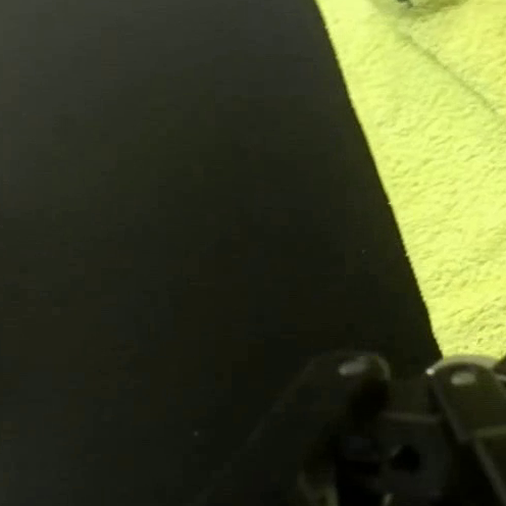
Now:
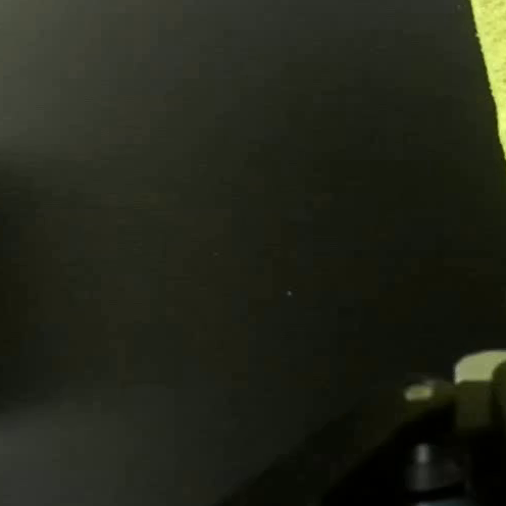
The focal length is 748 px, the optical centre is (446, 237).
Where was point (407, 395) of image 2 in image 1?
on the gripper
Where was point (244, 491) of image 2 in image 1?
on the gripper
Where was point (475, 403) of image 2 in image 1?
on the gripper
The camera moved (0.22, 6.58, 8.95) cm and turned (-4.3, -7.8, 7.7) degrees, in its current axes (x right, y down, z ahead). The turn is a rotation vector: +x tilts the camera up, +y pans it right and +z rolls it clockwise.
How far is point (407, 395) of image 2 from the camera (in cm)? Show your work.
In image 1: it moves with the camera, so can't triangulate
Estimated depth ≈ 11.8 cm
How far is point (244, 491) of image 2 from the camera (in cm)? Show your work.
In image 1: it moves with the camera, so can't triangulate
Estimated depth ≈ 9.8 cm
